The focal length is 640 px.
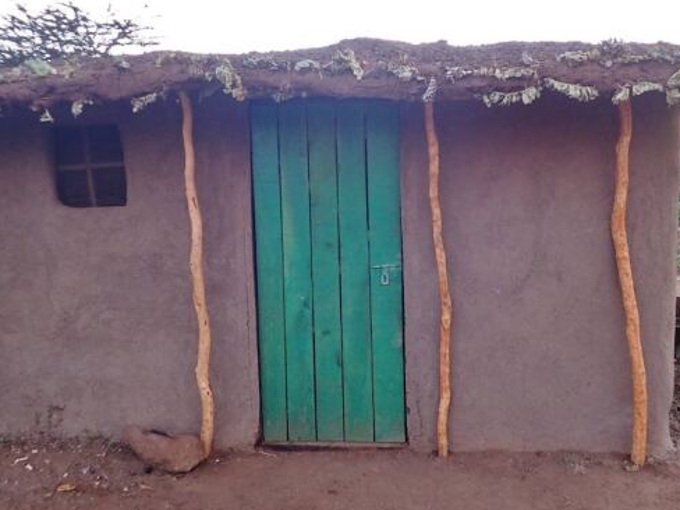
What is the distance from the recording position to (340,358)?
171 inches

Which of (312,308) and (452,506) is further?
(312,308)

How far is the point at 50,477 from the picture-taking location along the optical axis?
407cm

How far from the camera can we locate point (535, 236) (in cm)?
412

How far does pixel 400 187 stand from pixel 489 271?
800 mm

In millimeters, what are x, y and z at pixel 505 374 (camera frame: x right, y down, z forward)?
(1091, 787, 4178)

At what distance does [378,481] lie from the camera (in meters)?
3.94

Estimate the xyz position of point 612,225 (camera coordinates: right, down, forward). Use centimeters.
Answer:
(171, -19, 396)

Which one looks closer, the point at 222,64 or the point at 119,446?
the point at 222,64

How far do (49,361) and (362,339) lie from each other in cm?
219

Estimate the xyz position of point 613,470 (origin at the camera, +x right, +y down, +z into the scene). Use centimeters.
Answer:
(173, 136, 396)

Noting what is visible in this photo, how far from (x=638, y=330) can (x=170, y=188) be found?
3162mm

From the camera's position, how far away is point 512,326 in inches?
164

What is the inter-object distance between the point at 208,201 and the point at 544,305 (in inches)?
91.0

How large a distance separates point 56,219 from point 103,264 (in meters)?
0.44

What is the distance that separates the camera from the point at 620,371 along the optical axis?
4.09 m

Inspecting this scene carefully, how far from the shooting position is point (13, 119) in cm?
430

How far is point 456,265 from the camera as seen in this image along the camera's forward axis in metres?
4.16

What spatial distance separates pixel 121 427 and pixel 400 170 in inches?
103

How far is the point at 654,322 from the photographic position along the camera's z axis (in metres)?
4.06
